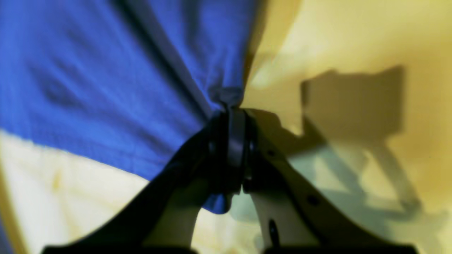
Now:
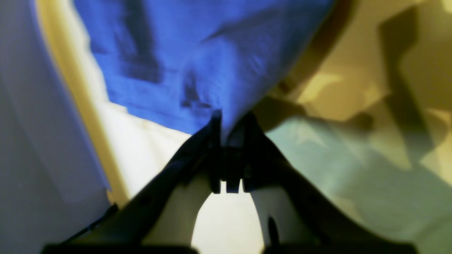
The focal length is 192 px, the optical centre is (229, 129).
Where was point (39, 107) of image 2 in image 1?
out of view
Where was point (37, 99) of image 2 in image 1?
out of view
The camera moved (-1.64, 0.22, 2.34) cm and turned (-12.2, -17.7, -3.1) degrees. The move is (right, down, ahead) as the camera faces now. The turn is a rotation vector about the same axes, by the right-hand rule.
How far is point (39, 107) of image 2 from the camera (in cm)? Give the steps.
Match in image 1: out of view, so can't triangulate
Estimated depth ~ 37.7 cm
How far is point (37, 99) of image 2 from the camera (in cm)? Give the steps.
Match in image 1: out of view, so can't triangulate
Estimated depth ~ 37.3 cm
